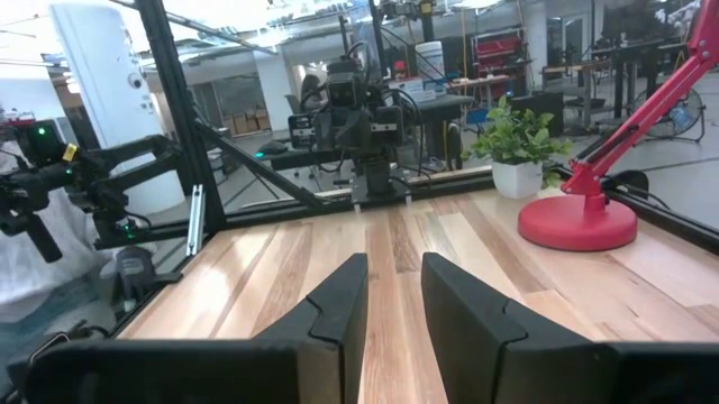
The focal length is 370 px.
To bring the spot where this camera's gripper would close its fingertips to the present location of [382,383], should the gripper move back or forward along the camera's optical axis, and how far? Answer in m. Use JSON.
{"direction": "forward", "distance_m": 0.210}

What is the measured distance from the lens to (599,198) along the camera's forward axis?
49.4 cm

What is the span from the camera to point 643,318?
13.31 inches

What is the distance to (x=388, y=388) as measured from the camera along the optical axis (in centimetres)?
31.3

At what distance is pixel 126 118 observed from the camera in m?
3.601

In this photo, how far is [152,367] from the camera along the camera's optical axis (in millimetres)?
36

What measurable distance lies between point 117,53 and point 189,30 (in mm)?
845

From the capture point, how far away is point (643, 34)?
384.6 cm

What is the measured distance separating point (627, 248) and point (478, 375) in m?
0.493

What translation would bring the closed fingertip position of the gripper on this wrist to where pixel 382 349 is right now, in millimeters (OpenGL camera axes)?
(11, -125, -250)

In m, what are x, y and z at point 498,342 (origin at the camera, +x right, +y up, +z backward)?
(0.023, -0.023, -0.060)

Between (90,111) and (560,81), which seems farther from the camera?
(560,81)

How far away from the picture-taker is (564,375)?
0.044 metres

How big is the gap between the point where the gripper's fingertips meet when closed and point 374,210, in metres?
0.637

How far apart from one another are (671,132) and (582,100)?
90.2 centimetres

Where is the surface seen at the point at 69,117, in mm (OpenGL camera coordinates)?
(-3109, 929, -3855)

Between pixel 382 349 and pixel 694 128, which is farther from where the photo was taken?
pixel 694 128

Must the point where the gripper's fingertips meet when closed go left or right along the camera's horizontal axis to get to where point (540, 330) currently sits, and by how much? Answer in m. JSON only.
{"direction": "right", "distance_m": 0.020}

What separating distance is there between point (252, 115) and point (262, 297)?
162.81 inches

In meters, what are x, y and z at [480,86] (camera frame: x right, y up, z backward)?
(1.326, 1.304, -4.042)

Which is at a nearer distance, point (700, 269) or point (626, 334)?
point (626, 334)

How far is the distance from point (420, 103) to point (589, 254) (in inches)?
35.85

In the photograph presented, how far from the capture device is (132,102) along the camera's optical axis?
3.602 m

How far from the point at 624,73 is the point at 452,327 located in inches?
196.09

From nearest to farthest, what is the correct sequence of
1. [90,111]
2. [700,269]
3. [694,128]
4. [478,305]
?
[478,305], [700,269], [90,111], [694,128]

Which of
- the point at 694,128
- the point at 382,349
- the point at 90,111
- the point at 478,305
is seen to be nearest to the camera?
the point at 478,305

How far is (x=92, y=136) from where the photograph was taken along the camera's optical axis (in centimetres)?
382.1
